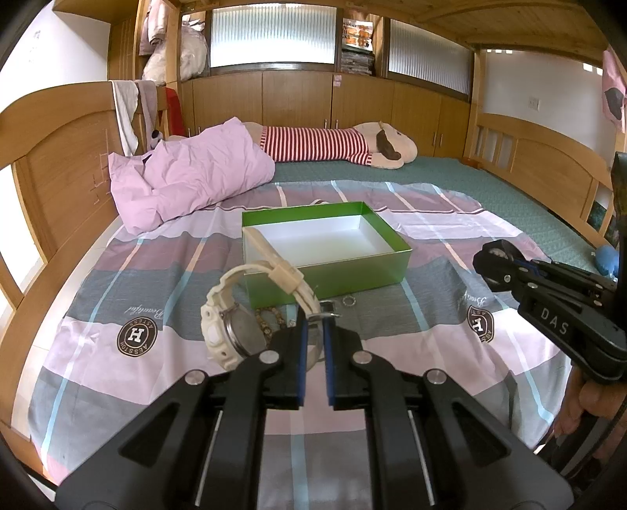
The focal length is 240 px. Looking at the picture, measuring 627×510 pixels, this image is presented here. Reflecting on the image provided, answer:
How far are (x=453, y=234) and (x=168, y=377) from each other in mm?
693

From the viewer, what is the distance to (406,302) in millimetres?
384

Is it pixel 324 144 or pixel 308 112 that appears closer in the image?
pixel 324 144

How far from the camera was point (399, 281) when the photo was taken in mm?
418

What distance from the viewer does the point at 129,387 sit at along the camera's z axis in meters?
0.22

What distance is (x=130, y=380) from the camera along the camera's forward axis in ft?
0.74

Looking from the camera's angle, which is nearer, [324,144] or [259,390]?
[259,390]

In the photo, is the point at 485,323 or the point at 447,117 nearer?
the point at 485,323

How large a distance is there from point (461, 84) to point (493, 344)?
1.79m

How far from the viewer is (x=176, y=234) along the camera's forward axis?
20.97 inches

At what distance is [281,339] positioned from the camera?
92 mm

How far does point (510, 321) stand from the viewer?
31.6 centimetres

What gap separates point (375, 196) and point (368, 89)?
0.85 m

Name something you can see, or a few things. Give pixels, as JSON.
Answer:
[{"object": "watch", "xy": [235, 326]}]

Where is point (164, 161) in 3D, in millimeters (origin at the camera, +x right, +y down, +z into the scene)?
(-445, -264, 587)

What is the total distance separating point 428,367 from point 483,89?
185.3 cm

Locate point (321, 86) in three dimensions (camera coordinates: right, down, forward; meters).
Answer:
(0.042, -0.885, 1.098)

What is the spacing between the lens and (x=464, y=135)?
1.38 m
